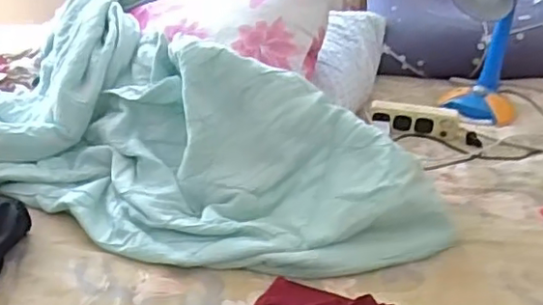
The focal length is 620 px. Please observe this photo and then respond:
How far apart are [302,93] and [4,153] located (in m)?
0.532

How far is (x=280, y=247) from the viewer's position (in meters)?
0.906

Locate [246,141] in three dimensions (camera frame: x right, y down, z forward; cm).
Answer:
(-4.0, -1.7, 99.4)

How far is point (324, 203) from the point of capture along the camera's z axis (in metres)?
0.981

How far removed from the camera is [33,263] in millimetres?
874

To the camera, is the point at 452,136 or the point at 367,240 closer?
the point at 367,240

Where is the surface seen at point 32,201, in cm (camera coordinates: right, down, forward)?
(-40.5, 8.2, 100.2)

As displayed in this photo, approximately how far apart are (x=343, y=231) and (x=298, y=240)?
0.068m

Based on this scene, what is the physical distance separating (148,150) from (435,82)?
2.640ft

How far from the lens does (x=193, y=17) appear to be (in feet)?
4.276

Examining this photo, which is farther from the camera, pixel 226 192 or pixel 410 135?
pixel 410 135

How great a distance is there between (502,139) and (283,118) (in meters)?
0.529

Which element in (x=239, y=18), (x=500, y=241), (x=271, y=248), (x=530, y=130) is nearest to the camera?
(x=271, y=248)

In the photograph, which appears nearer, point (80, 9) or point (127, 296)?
point (127, 296)

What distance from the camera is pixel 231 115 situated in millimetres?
1015

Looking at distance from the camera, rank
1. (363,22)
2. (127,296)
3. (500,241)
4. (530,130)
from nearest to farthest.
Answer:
1. (127,296)
2. (500,241)
3. (530,130)
4. (363,22)

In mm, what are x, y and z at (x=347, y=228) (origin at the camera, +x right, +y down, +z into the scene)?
(109, 112, 926)

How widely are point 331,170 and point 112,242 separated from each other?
36.3 centimetres

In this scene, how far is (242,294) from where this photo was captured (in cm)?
85.2

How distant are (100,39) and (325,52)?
474mm

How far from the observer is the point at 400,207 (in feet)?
3.105

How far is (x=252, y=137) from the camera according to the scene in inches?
39.36

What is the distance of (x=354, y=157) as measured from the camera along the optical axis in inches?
39.62
